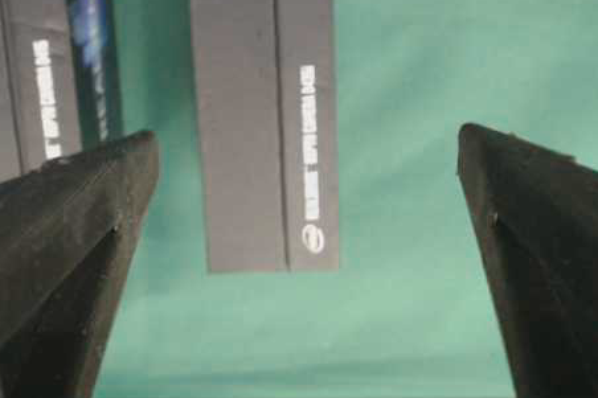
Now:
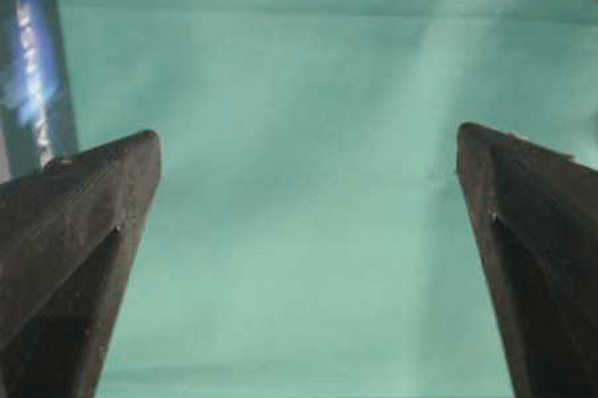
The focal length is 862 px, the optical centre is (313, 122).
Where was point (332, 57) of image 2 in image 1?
[595, 34]
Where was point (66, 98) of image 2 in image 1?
hidden
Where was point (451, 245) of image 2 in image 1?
out of view
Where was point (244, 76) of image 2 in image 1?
[504, 52]
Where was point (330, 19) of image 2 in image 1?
out of view
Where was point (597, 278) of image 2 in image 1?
on the gripper
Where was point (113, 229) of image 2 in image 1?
on the gripper
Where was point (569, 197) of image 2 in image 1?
on the gripper
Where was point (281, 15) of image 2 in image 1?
out of view
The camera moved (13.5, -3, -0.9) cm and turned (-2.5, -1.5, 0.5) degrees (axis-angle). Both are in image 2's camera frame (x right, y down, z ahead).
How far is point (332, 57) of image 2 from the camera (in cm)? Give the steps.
In image 1: (595, 34)
Lens distortion: small
Corrected for the turn = (595, 34) rotated by (2.5, 1.5, -0.5) degrees = (621, -8)
Disparity in x = 621 - 332 = 289 px
Pixels from centre = 621 - 313 = 308 px
Depth = (focal length * move right - pixels from centre * move ahead) / disparity = (862 * 13.5 - 308 * (-0.9)) / 289 = (11637 - (-277.2)) / 289 = 11914.2 / 289 = 41.2 cm
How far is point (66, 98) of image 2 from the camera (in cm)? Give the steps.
In image 1: hidden, so can't triangulate
Estimated depth: about 41.3 cm
